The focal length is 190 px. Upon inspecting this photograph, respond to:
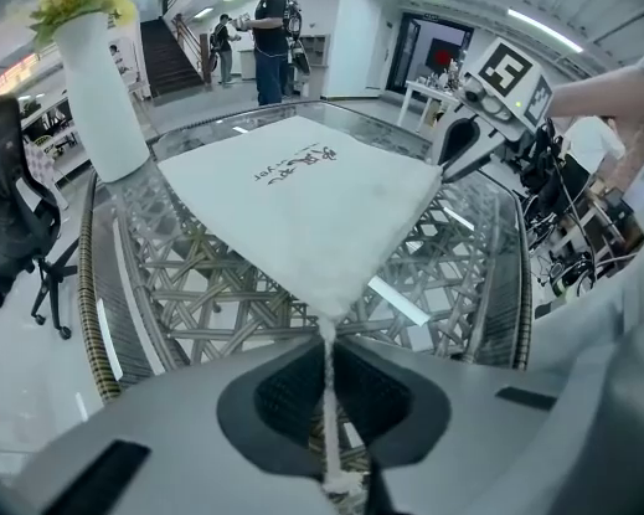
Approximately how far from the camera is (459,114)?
17.2 cm

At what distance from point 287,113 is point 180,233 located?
0.402 meters

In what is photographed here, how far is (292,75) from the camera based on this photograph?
2920mm

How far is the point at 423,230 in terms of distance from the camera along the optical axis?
19.8 centimetres

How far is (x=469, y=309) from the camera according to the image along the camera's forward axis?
0.143 metres

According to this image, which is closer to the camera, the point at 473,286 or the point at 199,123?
the point at 473,286

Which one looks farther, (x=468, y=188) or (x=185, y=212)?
(x=468, y=188)

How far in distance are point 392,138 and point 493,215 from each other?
272 millimetres

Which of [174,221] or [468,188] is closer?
[174,221]

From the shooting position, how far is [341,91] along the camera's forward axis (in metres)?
3.136

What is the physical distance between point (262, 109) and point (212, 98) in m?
3.683

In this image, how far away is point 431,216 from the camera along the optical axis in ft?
0.706

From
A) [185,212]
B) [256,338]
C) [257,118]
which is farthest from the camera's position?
[257,118]

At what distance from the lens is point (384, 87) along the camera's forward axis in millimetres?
3926

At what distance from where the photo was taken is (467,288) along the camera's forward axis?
0.515 ft

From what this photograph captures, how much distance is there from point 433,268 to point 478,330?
7.1 cm

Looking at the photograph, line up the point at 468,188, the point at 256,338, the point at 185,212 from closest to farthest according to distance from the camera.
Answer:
1. the point at 256,338
2. the point at 185,212
3. the point at 468,188

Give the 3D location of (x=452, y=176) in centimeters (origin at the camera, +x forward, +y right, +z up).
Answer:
(20.3, 17.2, 10.5)

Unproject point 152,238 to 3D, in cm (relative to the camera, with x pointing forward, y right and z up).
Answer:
(14.9, -16.9, 1.6)

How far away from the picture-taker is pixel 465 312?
14.2cm

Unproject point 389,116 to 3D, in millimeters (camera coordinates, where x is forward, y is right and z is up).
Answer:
(3038, 1349, 2841)

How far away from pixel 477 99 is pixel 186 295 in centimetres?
36.5
